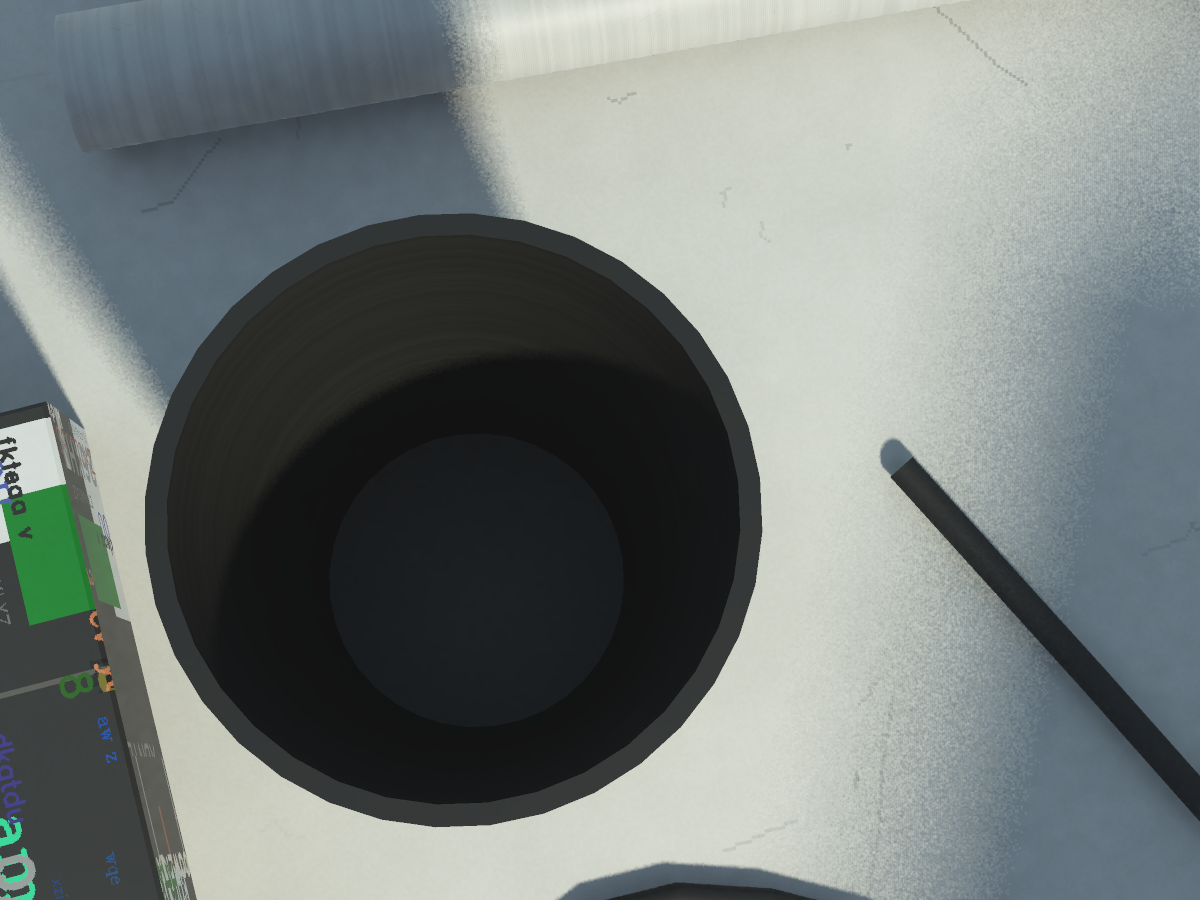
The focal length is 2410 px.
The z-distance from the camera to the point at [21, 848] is 15.3 inches.
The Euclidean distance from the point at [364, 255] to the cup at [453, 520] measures 4.2 inches.
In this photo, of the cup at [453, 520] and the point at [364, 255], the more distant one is the cup at [453, 520].
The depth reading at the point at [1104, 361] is 17.3 inches.
